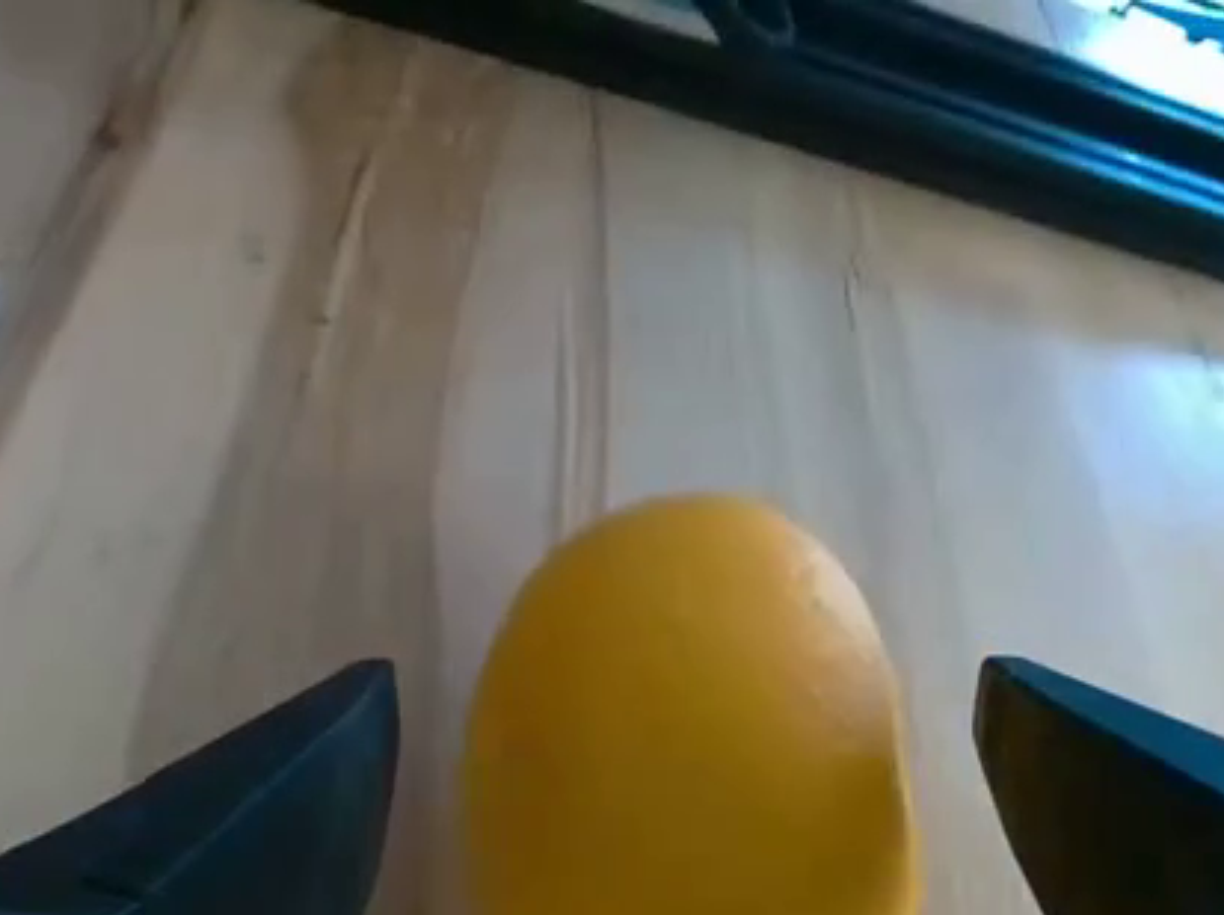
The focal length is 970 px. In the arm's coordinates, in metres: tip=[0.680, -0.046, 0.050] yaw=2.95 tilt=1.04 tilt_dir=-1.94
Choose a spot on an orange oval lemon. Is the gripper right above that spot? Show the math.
Orange oval lemon: pixel (692, 753)
Where the gripper would land: (710, 700)
Gap right in the image: about -0.003 m
Gap up in the image: about -0.009 m
Image right, in the arm's axes = (cos(yaw), sin(yaw)) = (cos(2.95), sin(2.95)) = (-0.982, 0.190)
Image up, in the arm's axes = (-sin(yaw), cos(yaw)) = (-0.190, -0.982)
Move = gap right * image right + gap up * image up = -0.003 * (-0.982, 0.190) + (-0.009) * (-0.190, -0.982) = (0.005, 0.008) m
New position = tip + move = (0.680, -0.046) + (0.005, 0.008) = (0.685, -0.038) m
Length of the move = sqrt(0.005^2 + 0.008^2) = 0.009 m
Lined up (within 0.02 m)? 0.009 < 0.02, so yes
